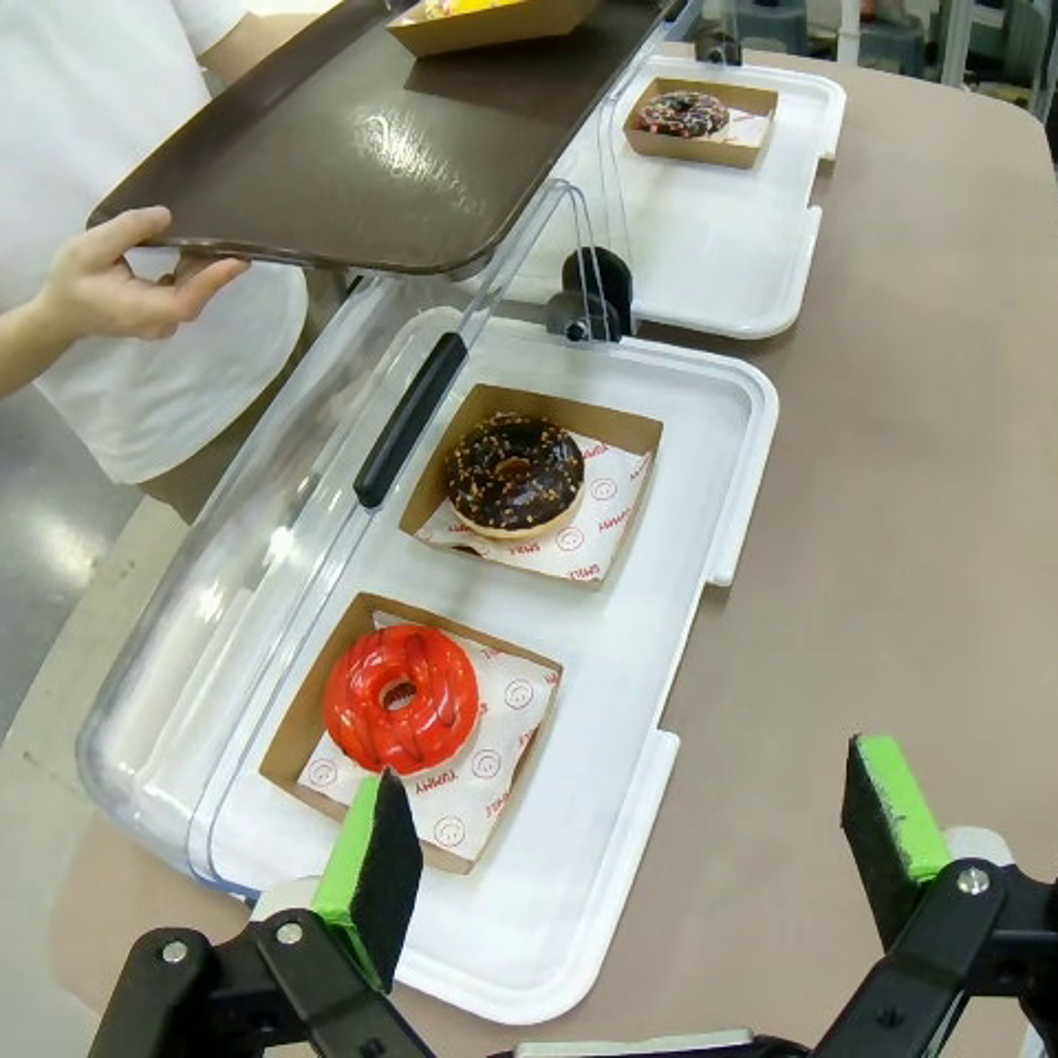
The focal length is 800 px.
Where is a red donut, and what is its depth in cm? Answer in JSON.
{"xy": [413, 737], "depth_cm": 43.0}
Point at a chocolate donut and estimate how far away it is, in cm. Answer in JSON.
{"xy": [516, 468], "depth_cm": 52.6}
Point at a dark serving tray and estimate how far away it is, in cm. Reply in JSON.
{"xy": [353, 153], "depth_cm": 42.9}
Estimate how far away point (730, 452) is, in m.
0.540
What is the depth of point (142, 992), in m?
0.075
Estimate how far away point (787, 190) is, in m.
0.694
